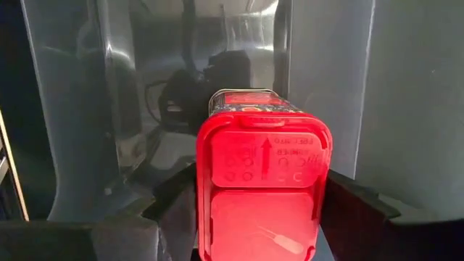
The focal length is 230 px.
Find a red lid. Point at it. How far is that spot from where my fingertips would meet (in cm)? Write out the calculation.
Where the fingertips would meet: pixel (257, 171), depth ≈ 10.9 cm
Red lid: pixel (262, 190), depth ≈ 8.4 cm
Ahead = object depth − fingertip depth = 8.4 − 10.9 = -2.5 cm
Right of the fingertips ≈ 0.0 cm
Down from the fingertips ≈ 0.3 cm
Distance = √(ahead² + right² + down²) = √((-2.5)² + 0.0² + 0.3²) = 2.5 cm
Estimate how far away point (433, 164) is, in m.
0.178
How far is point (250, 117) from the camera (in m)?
0.079
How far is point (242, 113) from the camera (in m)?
0.080
